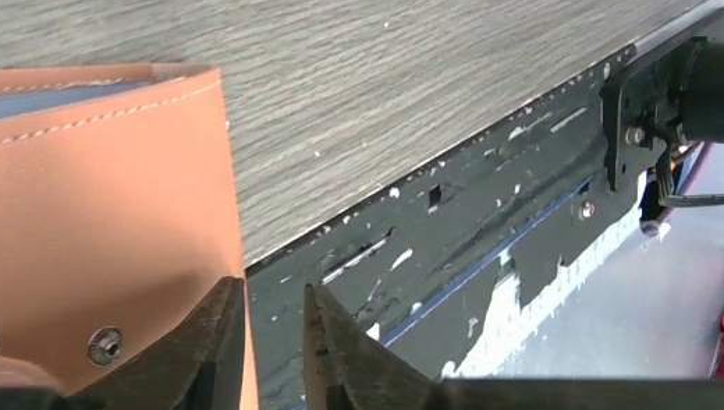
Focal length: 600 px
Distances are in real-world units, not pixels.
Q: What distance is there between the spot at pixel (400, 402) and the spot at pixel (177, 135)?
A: The distance is about 85mm.
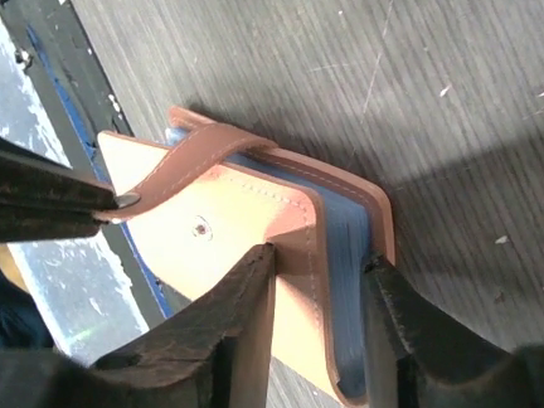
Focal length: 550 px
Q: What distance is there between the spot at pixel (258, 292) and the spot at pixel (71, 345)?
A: The distance is about 587mm.
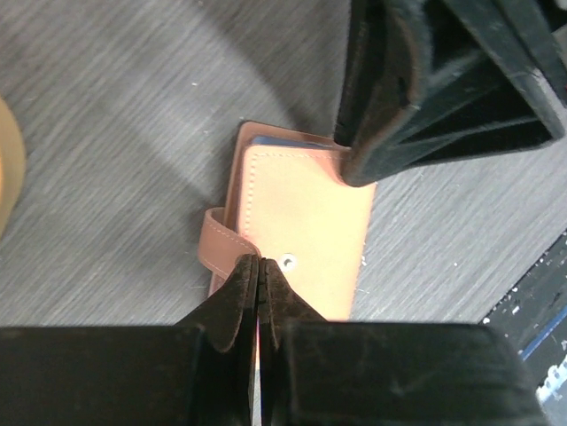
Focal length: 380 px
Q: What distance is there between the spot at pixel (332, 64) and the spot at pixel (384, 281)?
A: The distance is about 131mm.
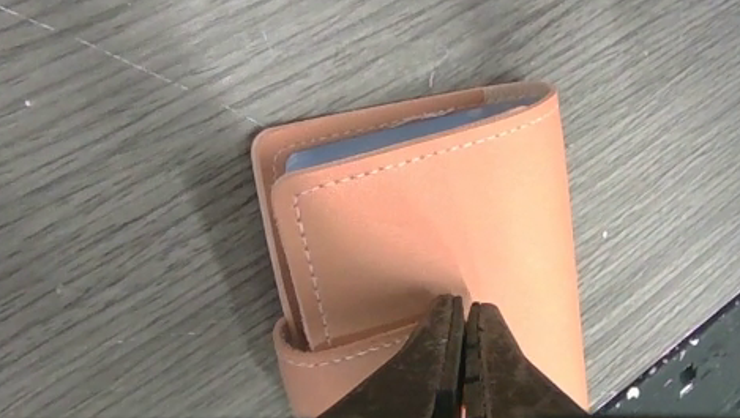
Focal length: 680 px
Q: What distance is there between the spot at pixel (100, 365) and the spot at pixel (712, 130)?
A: The distance is about 183mm.
